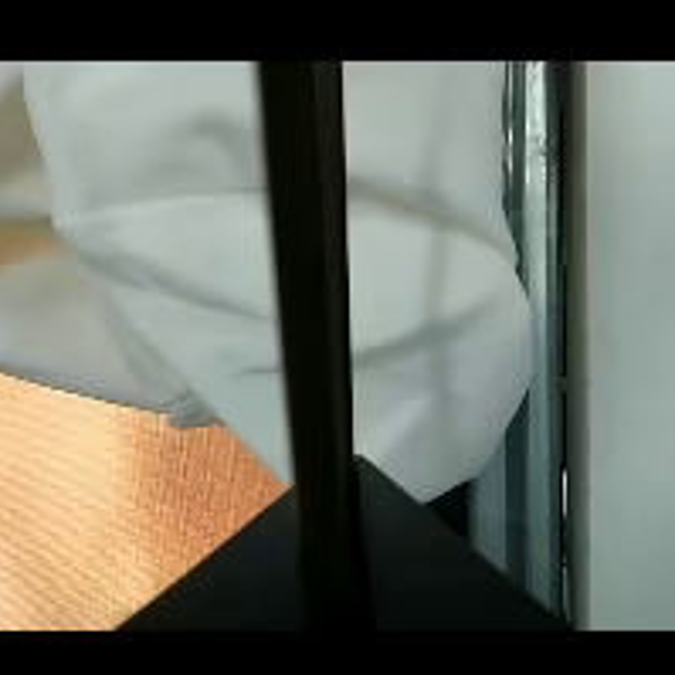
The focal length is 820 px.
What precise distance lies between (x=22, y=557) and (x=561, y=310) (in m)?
0.209

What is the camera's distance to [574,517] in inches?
11.87

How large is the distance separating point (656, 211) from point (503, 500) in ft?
0.403

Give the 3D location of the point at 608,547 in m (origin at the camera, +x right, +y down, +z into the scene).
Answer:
(0.101, 0.078, 0.303)

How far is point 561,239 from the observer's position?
30.4 cm

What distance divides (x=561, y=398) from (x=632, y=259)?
0.059 m

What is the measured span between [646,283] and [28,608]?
0.818 feet

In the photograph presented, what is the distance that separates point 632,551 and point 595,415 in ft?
0.174

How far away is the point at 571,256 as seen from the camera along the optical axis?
0.304 m

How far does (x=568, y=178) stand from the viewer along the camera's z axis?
305 millimetres

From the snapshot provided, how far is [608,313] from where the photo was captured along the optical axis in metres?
0.306

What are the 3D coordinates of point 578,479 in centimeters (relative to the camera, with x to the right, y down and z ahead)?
(8.9, 5.3, 30.2)

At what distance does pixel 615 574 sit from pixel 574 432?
0.182 feet

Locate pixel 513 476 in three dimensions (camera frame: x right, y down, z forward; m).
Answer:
(0.064, 0.051, 0.298)

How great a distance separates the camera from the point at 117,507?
0.276m

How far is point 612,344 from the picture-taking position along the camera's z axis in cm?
30.6

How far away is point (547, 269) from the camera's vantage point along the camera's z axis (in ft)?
0.993

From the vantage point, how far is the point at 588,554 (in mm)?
302
